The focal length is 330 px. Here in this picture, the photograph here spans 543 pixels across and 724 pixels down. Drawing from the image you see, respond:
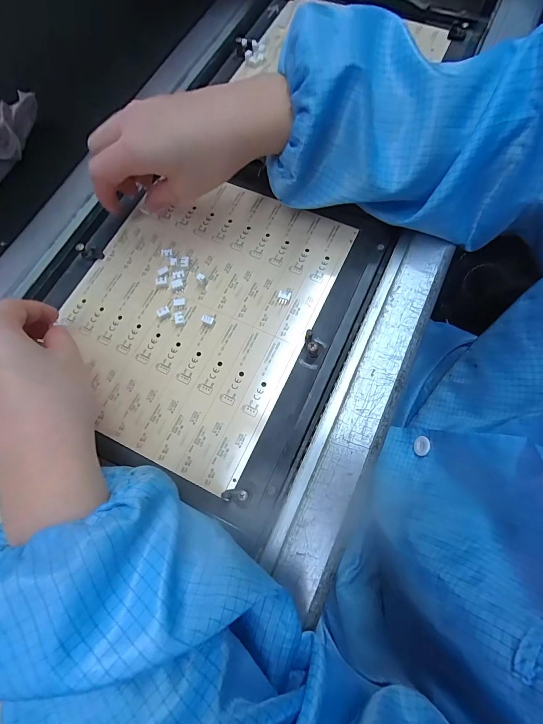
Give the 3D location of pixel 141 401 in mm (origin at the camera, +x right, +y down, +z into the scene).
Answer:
(-104, 31, 263)

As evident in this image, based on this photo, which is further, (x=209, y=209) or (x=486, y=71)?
(x=209, y=209)

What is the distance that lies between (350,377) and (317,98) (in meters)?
0.19

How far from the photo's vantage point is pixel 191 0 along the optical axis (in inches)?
17.10

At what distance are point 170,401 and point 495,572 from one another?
25.3 cm

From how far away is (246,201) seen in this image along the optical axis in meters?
0.32

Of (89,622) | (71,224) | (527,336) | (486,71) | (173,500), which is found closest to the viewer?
(89,622)

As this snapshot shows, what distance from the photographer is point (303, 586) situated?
0.688 ft

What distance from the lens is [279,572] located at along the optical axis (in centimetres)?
21.3

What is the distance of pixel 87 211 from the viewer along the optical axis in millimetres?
313

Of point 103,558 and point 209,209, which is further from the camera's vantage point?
point 209,209

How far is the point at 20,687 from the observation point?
0.12 metres

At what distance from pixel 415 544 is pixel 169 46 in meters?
0.73

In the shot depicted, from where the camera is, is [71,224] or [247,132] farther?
[71,224]

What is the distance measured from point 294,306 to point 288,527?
0.17 metres

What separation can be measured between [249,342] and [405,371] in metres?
0.13

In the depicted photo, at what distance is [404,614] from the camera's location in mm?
285

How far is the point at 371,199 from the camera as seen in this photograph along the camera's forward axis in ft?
0.85

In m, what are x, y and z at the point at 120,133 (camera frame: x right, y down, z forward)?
(-0.108, -0.164, 0.235)

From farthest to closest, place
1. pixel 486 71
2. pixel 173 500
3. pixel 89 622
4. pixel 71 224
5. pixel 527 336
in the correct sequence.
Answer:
pixel 71 224
pixel 527 336
pixel 486 71
pixel 173 500
pixel 89 622

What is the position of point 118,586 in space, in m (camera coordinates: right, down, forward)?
(-0.066, 0.097, 0.143)

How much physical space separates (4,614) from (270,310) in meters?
0.24

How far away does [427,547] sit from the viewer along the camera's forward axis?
25.4cm
